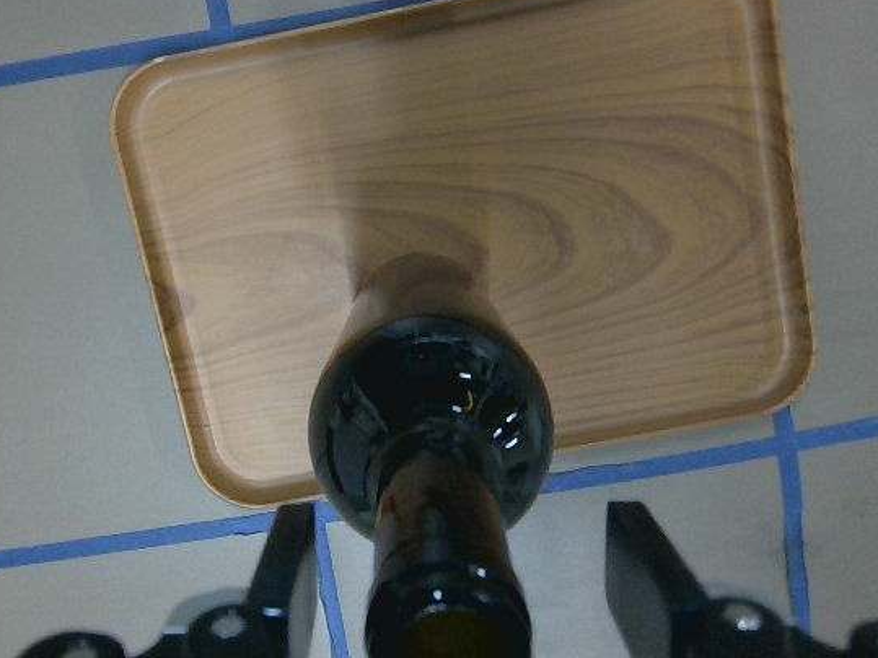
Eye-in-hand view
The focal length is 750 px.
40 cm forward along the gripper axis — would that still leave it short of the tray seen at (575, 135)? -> nope
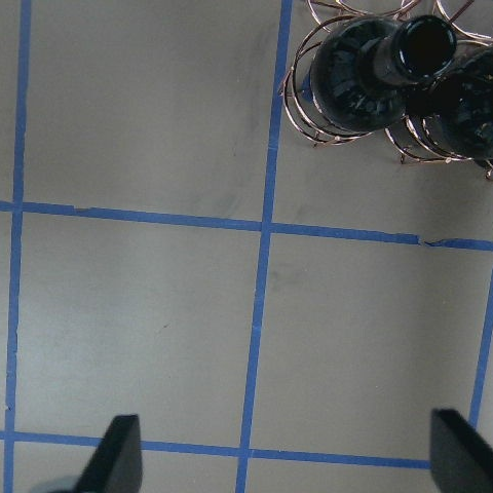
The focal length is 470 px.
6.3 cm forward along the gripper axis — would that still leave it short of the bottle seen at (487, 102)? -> yep
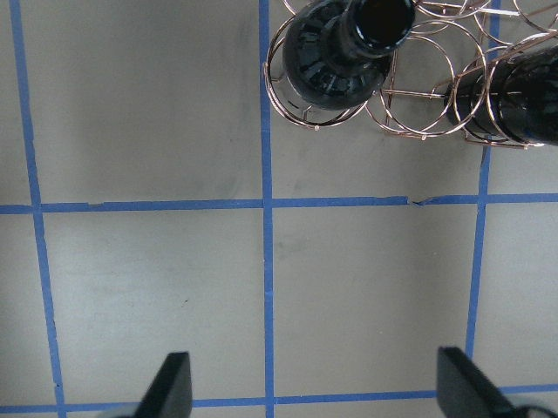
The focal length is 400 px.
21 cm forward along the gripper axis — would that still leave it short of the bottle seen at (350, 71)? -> nope
